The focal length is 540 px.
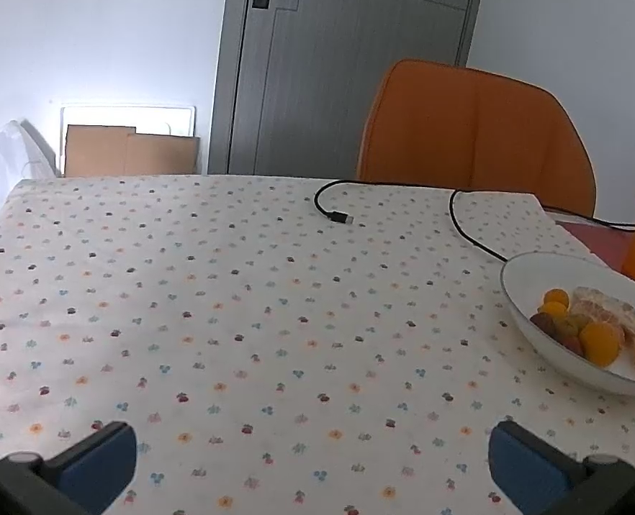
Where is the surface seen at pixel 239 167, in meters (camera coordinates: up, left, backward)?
(0.322, 0.275, -1.870)

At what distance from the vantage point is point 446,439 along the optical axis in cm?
31.8

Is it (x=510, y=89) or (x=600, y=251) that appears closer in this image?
(x=600, y=251)

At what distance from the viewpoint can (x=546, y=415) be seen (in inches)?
13.74

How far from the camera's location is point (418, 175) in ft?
2.85

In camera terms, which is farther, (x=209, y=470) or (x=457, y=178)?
(x=457, y=178)

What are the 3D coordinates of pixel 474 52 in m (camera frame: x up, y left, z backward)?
(0.762, -0.573, -1.810)

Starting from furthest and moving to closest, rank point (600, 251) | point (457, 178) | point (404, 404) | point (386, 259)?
point (457, 178) → point (600, 251) → point (386, 259) → point (404, 404)

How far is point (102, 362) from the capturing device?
0.33 metres

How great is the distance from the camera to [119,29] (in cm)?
155.5

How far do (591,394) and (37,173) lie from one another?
158.8 centimetres

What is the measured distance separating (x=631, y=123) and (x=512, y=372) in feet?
3.47

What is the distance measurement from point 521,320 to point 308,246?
0.21 m

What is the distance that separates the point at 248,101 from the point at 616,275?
147.9cm

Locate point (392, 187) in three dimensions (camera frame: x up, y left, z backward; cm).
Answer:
(9.3, -9.9, -70.1)

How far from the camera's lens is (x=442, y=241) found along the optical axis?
577 millimetres

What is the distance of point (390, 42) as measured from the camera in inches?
69.80

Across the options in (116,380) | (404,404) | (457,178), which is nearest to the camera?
(116,380)

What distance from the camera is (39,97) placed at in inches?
62.14

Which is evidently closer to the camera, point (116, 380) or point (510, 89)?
point (116, 380)

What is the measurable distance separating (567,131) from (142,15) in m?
1.33

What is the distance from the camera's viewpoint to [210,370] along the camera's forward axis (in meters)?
0.34

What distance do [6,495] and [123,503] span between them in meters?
0.19
